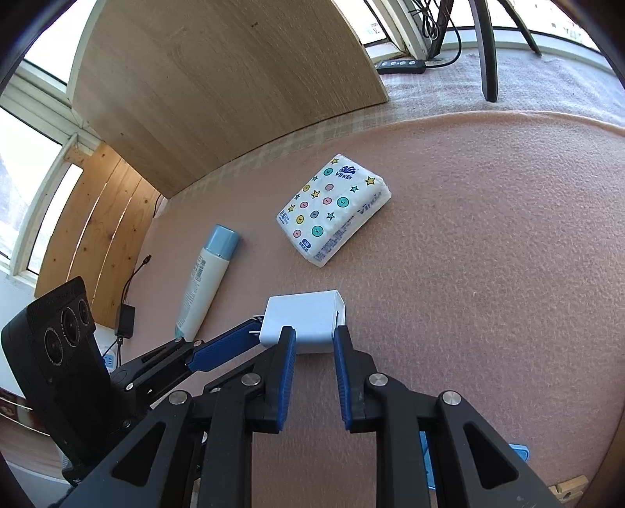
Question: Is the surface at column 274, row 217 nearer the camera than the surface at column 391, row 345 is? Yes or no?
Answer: No

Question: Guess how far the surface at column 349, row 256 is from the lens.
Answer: The distance from the camera to the surface at column 349, row 256 comes out to 16.7 centimeters.

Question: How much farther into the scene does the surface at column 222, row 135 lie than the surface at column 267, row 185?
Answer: The depth of the surface at column 222, row 135 exceeds that of the surface at column 267, row 185 by 4.5 centimeters.

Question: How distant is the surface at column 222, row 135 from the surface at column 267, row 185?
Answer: In the real scene, the surface at column 267, row 185 and the surface at column 222, row 135 are separated by 14.5 centimeters, point to point.

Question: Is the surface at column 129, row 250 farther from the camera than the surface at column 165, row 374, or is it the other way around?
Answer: Measured from the camera, the farther of the surface at column 129, row 250 and the surface at column 165, row 374 is the surface at column 129, row 250.

